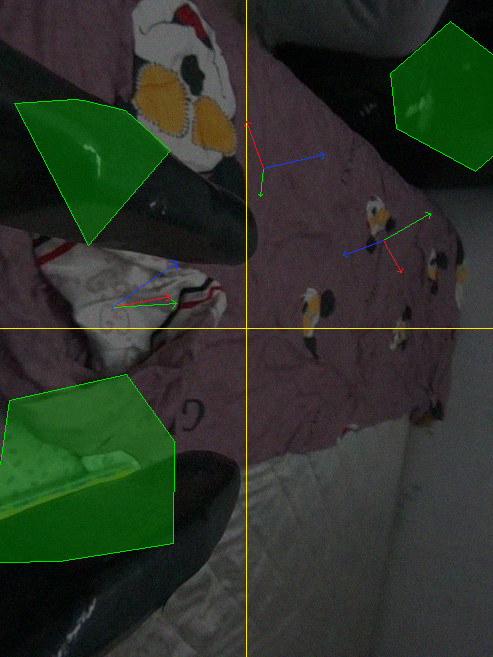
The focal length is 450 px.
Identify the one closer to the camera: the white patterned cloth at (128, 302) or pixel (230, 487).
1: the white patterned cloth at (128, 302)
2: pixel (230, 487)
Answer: 2
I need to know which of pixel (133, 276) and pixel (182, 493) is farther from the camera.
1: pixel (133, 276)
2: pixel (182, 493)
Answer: 1
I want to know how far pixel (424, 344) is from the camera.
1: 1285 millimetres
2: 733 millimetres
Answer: 1
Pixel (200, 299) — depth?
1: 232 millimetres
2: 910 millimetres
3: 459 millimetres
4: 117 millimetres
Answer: 3
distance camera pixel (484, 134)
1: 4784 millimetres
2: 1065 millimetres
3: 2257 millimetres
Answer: 2
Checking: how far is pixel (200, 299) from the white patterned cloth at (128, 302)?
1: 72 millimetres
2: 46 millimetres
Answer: 1
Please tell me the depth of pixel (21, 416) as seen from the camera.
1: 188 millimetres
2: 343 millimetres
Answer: 2
